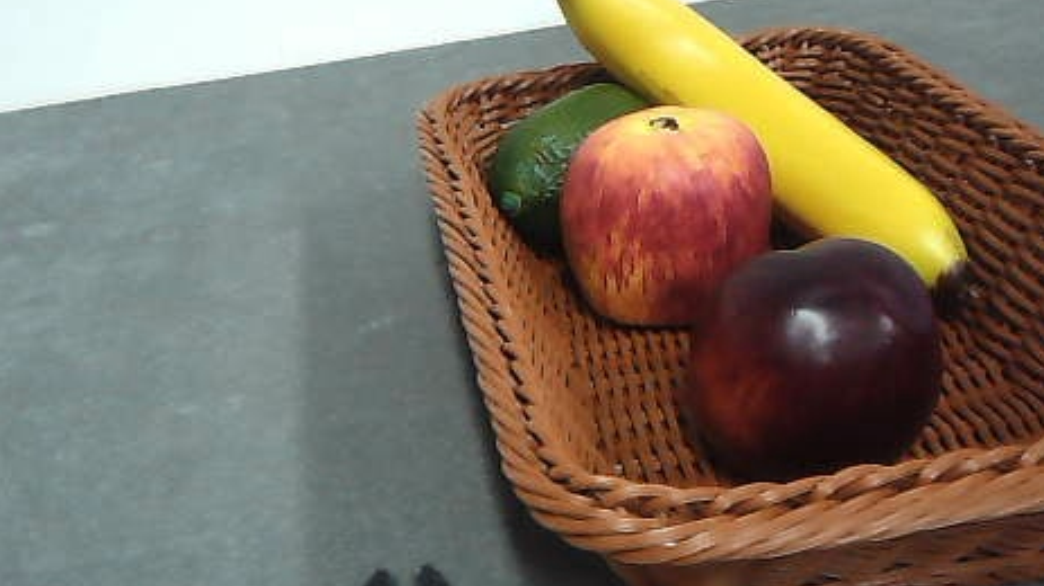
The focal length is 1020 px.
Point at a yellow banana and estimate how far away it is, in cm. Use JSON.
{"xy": [833, 183], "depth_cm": 35.0}
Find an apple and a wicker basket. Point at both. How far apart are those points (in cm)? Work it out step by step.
Apple: at (668, 183), depth ~ 31.8 cm
Wicker basket: at (1000, 496), depth ~ 20.5 cm
Offset in the image plane ~ 8.9 cm
Depth offset = 31.8 - 20.5 = 11.3 cm
Straight-line distance = sqrt(offset in the image plane**2 + depth offset**2) = sqrt(8.9**2 + 11.3**2) = 14.4 cm
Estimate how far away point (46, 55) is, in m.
0.68
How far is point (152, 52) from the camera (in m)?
0.69
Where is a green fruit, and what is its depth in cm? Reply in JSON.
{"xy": [537, 147], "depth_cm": 38.3}
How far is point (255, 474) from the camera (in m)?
0.34
